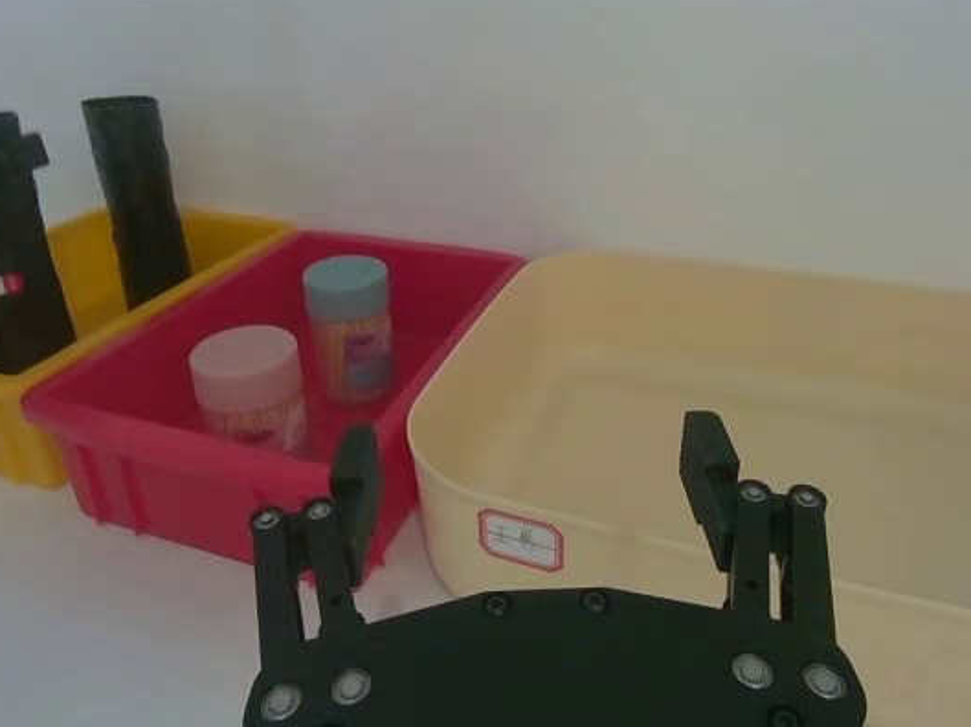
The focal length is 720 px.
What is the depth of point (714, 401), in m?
0.44
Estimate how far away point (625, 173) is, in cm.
45.2
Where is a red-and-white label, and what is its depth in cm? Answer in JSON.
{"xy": [525, 542], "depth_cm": 25.8}
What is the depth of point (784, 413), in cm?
43.1
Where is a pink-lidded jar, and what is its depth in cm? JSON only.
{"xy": [248, 377], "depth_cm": 32.2}
